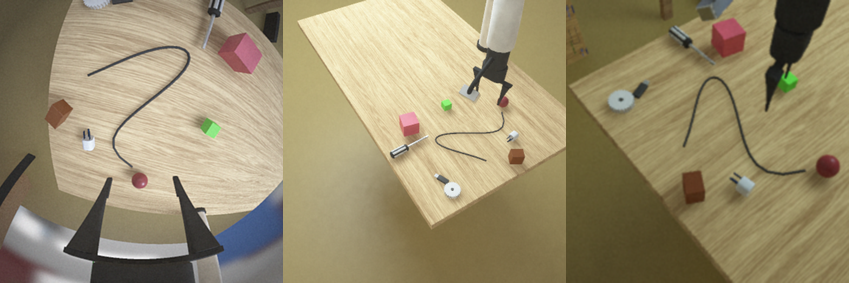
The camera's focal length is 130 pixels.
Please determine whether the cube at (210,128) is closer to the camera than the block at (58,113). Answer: no
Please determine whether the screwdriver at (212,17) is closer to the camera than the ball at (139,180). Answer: yes
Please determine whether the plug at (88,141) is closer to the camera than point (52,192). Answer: yes
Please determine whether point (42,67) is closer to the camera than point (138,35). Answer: no
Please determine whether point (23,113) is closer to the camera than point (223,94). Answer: no
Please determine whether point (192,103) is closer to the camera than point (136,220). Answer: yes
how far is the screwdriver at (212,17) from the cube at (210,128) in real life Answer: about 222 millimeters
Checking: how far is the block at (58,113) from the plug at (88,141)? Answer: about 84 millimeters
